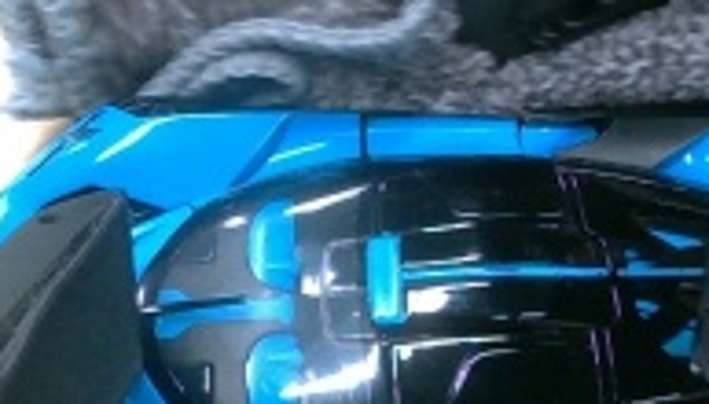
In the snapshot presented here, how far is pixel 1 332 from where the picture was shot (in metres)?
0.066

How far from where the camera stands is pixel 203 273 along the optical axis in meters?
0.096

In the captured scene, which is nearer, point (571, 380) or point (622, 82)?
point (571, 380)

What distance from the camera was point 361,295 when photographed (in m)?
0.089

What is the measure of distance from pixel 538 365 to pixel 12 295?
0.054 metres

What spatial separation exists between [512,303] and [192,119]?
0.049 metres

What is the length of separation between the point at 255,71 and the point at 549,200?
4.7cm

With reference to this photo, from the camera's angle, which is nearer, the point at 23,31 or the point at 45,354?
the point at 45,354

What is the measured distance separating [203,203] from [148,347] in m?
0.019

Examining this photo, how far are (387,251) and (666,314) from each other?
0.106 ft

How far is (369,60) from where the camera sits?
0.117 meters

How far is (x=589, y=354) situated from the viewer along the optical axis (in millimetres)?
87

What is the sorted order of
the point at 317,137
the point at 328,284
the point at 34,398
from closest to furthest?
the point at 34,398 → the point at 328,284 → the point at 317,137

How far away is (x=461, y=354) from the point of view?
8.6 centimetres

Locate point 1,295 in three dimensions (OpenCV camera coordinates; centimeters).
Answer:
(-3.1, 0.8, 7.0)

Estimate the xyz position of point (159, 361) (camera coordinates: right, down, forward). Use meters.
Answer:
(-0.022, 0.018, 0.091)

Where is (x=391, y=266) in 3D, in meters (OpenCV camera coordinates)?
(0.004, 0.007, 0.089)

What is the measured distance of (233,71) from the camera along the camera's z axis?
116 mm

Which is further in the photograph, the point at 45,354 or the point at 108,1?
the point at 108,1

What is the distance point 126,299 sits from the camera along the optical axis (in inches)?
3.44

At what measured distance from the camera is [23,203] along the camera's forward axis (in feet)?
0.329

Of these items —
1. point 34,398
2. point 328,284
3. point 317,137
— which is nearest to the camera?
point 34,398

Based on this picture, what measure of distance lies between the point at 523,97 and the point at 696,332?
51 millimetres
